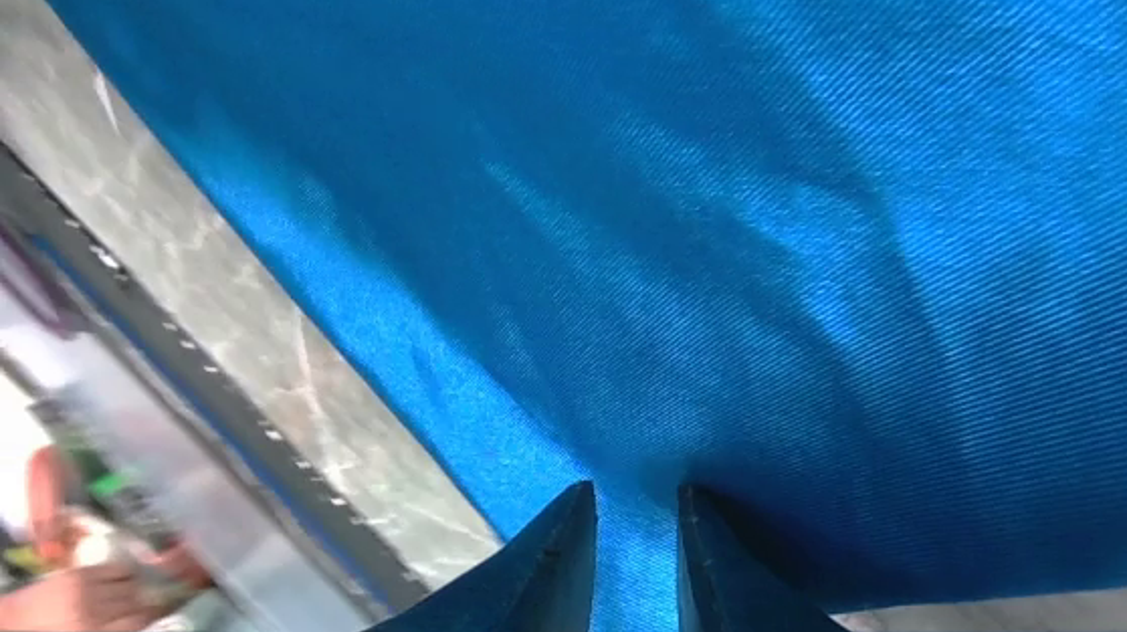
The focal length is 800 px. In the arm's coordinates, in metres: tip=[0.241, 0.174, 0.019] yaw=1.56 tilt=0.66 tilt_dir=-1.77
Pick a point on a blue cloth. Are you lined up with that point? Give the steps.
Blue cloth: pixel (877, 231)
Going straight down, the gripper lands at: (634, 504)
Gap right in the picture: about 0.034 m
Gap up in the picture: about 0.069 m
Picture right, in the arm's axes = (cos(yaw), sin(yaw)) = (cos(1.56), sin(1.56)) = (0.011, 1.000)
Picture up, in the arm's axes = (-sin(yaw), cos(yaw)) = (-1.000, 0.011)
Move = gap right * picture right + gap up * picture up = 0.034 * (0.011, 1.000) + 0.069 * (-1.000, 0.011) = (-0.069, 0.035) m
Target = tip + move = (0.241, 0.174) + (-0.069, 0.035) = (0.172, 0.209) m
Length of the move = sqrt((-0.069)^2 + 0.035^2) = 0.077 m
Lined up (within 0.02 m)? 0.077 >= 0.02, so no
